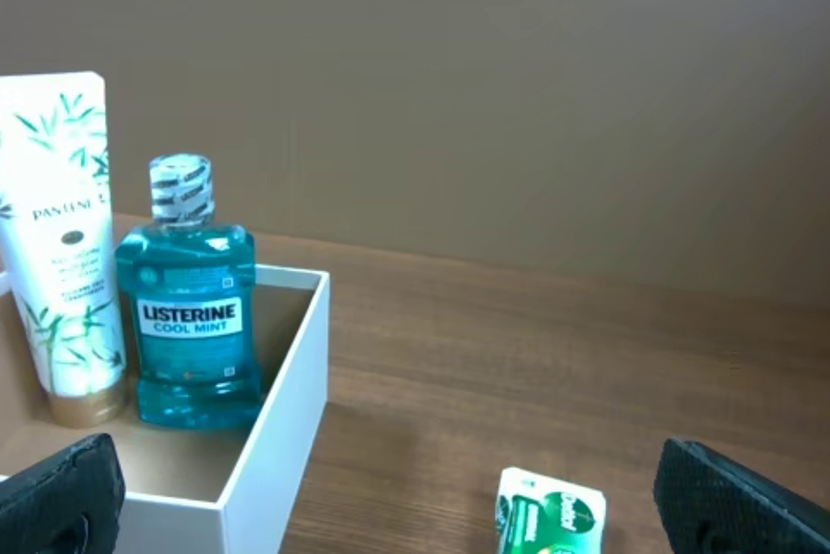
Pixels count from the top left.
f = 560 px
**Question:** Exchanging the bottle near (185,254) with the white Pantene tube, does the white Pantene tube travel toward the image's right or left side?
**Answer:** right

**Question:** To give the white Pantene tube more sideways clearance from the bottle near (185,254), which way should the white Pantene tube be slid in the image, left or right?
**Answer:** left

